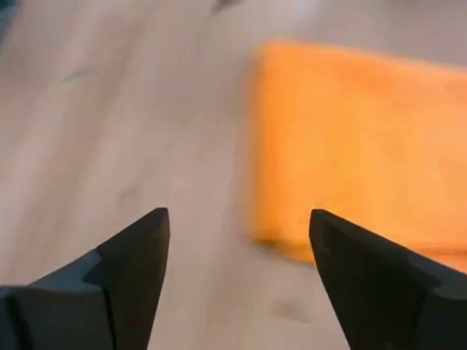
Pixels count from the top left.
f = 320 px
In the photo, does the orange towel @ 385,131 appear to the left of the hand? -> no
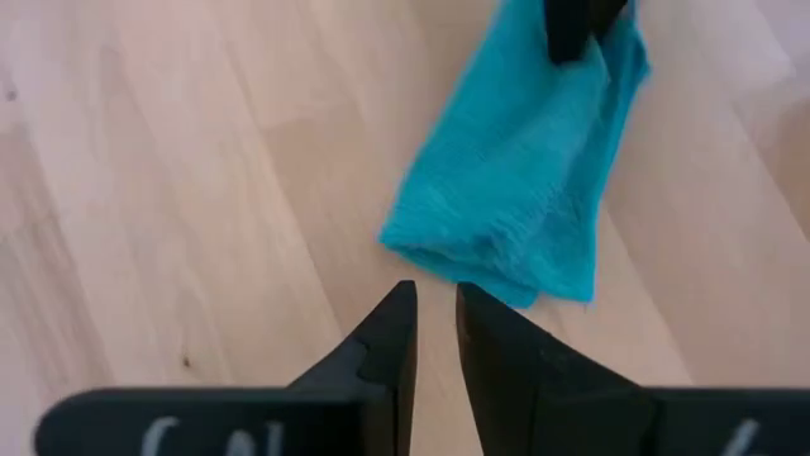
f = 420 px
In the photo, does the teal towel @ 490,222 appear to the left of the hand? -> no
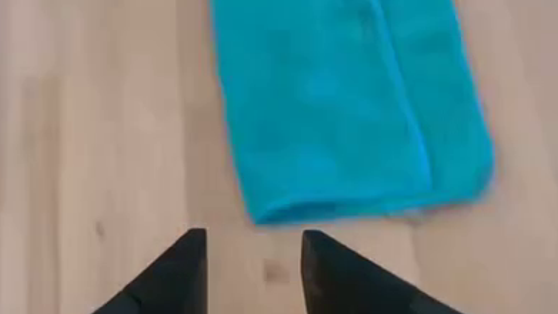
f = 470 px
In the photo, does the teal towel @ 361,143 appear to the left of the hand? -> no
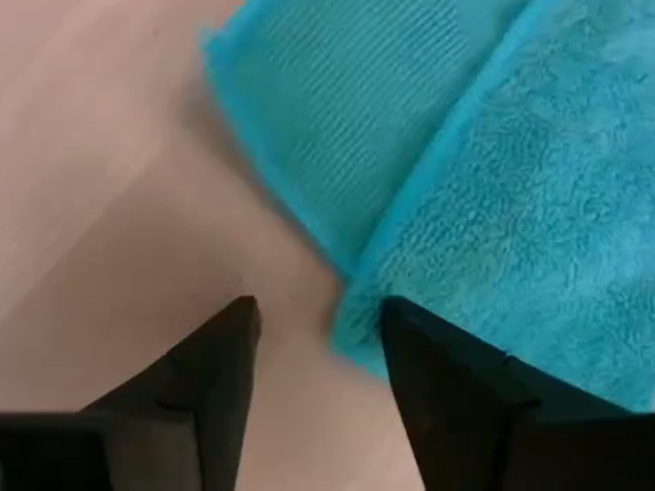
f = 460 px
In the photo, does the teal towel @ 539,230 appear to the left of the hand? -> no
